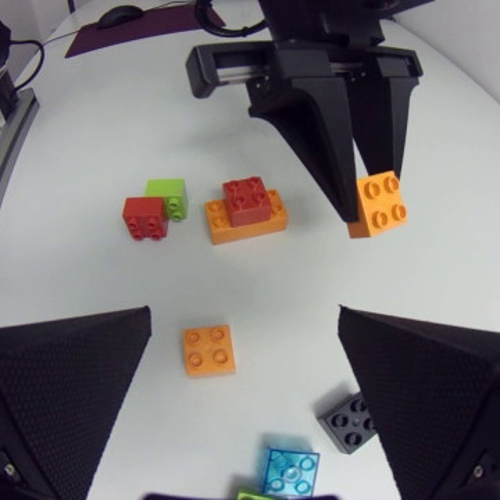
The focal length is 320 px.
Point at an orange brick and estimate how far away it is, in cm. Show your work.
Position in the image: (207, 339)
Endpoints: (183, 353), (232, 348)
Apparent size = √((232 − 183)² + (353 − 348)²) = 49 px
Physical size ≈ 3.1 cm
Distance = focal length × physical size / apparent size = 320 × 3.1 / 49 = 20.2 cm
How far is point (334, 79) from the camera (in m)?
0.132
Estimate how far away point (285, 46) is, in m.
0.126
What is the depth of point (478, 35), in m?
0.466
